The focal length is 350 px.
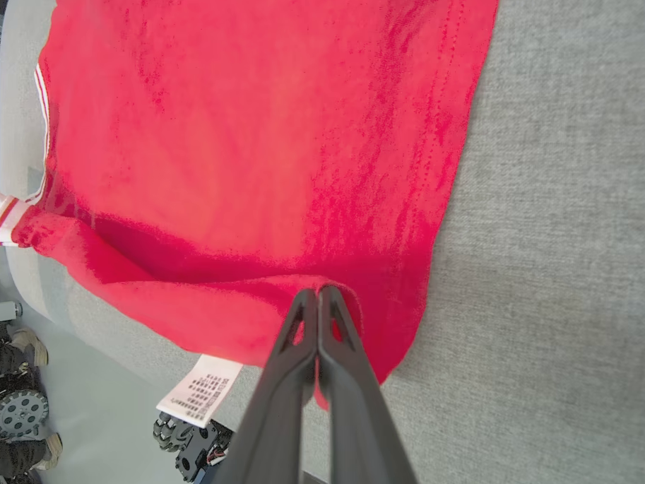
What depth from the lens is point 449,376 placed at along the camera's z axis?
144 mm

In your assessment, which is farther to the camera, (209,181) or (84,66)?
(84,66)

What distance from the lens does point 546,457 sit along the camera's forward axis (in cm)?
12.8

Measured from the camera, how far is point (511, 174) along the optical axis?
0.409ft

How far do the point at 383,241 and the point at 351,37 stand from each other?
9.0cm

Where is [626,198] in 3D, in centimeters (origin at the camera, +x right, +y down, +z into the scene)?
(9.5, -1.4, 10.9)

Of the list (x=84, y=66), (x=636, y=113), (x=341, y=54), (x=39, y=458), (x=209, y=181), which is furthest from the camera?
(x=39, y=458)

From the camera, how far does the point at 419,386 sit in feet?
0.50

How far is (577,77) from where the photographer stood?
0.371 ft

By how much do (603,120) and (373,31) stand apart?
92 mm

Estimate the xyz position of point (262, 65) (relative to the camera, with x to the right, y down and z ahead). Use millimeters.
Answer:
(-31, -90, 174)

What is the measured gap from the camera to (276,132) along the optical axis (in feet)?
0.57

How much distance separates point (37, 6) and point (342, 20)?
1.279 feet

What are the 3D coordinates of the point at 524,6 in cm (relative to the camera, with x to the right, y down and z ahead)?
(7.1, -8.2, 11.9)

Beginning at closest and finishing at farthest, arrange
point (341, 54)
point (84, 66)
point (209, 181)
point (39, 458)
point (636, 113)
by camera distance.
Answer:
point (636, 113) < point (341, 54) < point (209, 181) < point (84, 66) < point (39, 458)

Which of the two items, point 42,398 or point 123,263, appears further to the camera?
point 42,398

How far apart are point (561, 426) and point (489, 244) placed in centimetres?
6.9

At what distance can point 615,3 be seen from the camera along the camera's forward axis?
10.6cm

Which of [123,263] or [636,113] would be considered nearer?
[636,113]

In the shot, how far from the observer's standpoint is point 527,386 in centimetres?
12.9

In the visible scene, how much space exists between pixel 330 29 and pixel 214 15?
7.9 cm

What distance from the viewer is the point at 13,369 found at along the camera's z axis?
1.57m

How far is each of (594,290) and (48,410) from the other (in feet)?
7.48
